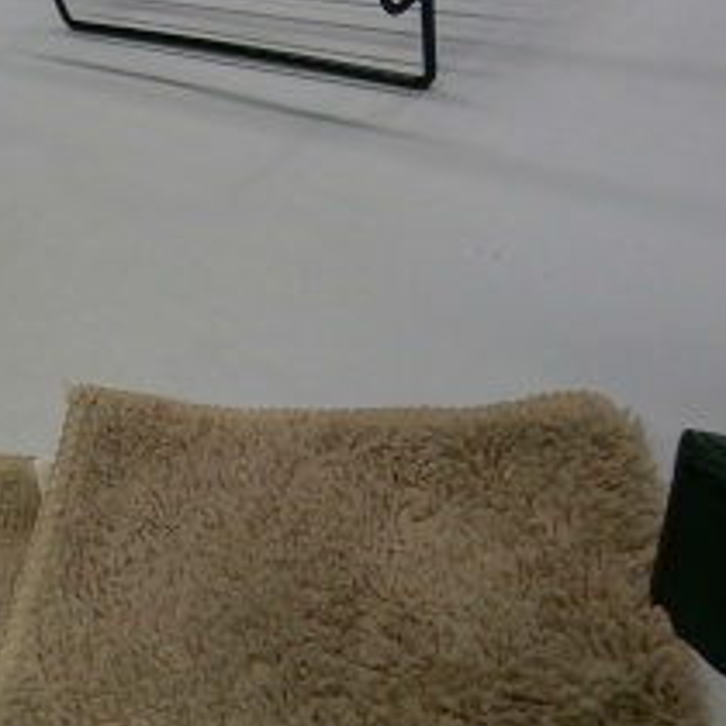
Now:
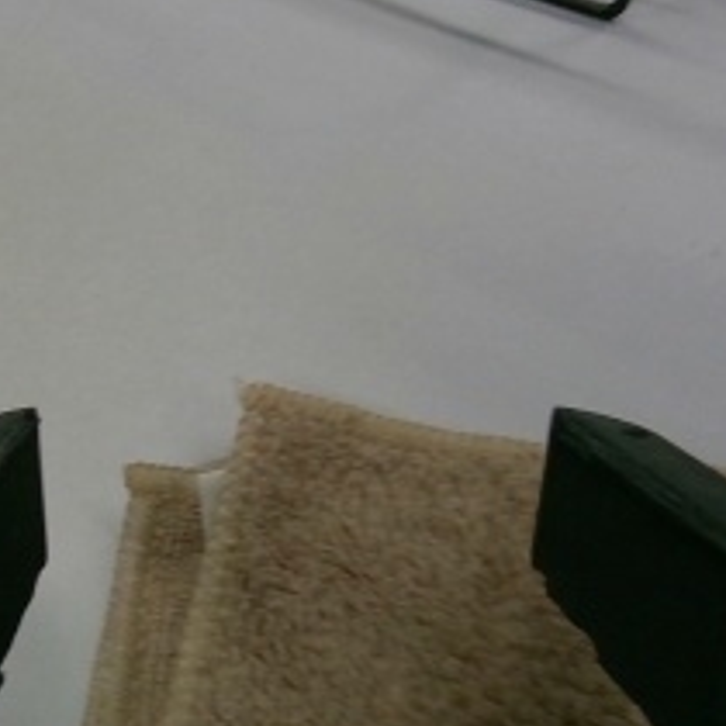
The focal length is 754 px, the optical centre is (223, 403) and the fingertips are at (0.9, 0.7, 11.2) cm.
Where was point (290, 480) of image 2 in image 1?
[108, 457]
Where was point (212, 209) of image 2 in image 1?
[88, 268]
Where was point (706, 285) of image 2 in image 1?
[488, 281]
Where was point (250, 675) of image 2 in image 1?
[69, 610]
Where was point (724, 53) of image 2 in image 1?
[519, 103]
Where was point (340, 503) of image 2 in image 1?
[149, 472]
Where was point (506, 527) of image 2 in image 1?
[273, 474]
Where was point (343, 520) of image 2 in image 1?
[151, 485]
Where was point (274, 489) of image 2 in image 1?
[94, 465]
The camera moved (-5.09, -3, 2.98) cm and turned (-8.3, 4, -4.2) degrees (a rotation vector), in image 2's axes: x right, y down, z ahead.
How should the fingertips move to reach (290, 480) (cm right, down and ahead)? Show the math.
Match in image 1: (108, 457)
Lens distortion: small
Corrected for the turn = (108, 457) rotated by (8.3, -4, 4.2) degrees = (54, 337)
Disparity in x = 54 − 290 = -236 px
Pixels from centre = 54 − 223 = -169 px
Depth = (focal length × move right − pixels from centre × move ahead) / disparity = (754 × (-5.09) − (-169) × 2.98) / (-236) = (-3837.86 − (-503.62)) / (-236) = -3334.24 / (-236) = 14.1 cm
Right of the camera = (x − centre x) × depth / focal length = (290 − 223) × 14.1 / 754 = 1.3 cm
Down from the camera = (y − centre y) × depth / focal length = (480 − 403) × 14.1 / 754 = 1.4 cm
Offset = (right, down, depth) − fingertips = (1.3, 1.4, 14.1) − (0.9, 0.7, 11.2) = (0.4, 0.7, 2.9) cm
Between the fingers? no
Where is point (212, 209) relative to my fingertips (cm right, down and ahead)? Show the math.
Match in image 1: (88, 268)
Lens distortion: small
Corrected for the turn = (88, 268) rotated by (8.3, -4, 4.2) degrees = (41, 136)
Disparity in x = 41 − 212 = -171 px
Pixels from centre = 41 − 223 = -182 px
Depth = (focal length × move right − pixels from centre × move ahead) / disparity = (754 × (-5.09) − (-182) × 2.98) / (-171) = (-3837.86 − (-542.36)) / (-171) = -3295.5 / (-171) = 19.3 cm
Right of the camera = (x − centre x) × depth / focal length = (212 − 223) × 19.3 / 754 = -0.3 cm
Down from the camera = (y − centre y) × depth / focal length = (209 − 403) × 19.3 / 754 = -5.0 cm
Offset = (right, down, depth) − fingertips = (-0.3, -5.0, 19.3) − (0.9, 0.7, 11.2) = (-1.2, -5.7, 8.1) cm
Between the fingers? no
